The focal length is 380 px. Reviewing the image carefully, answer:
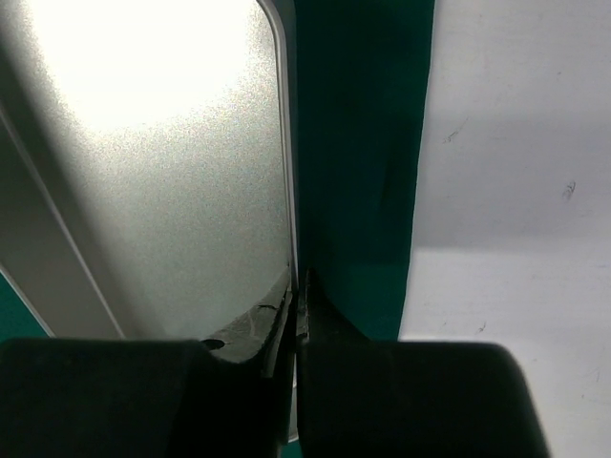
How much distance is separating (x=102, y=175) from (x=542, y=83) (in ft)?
0.564

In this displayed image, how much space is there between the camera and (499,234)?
15.8cm

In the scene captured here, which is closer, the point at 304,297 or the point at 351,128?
the point at 304,297

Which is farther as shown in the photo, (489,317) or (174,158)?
(489,317)

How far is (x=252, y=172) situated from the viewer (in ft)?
0.479

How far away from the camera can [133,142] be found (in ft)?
0.475

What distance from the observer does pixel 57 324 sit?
0.183 metres

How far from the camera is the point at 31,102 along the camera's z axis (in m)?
0.141

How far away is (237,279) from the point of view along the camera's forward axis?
0.175 meters

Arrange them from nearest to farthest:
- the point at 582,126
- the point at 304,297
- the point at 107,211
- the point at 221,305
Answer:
the point at 304,297, the point at 582,126, the point at 107,211, the point at 221,305

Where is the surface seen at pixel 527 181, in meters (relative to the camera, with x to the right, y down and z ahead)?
(0.084, -0.018, 0.147)

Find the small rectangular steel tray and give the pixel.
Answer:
(172, 172)

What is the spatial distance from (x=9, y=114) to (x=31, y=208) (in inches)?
1.58

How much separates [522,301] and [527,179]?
2.41 inches

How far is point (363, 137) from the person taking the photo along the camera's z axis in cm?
14.2

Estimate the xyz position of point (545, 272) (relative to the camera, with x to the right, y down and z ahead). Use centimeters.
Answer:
(10.3, 2.0, 16.5)

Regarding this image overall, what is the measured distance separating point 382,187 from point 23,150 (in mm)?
147

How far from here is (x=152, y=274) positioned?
180 millimetres
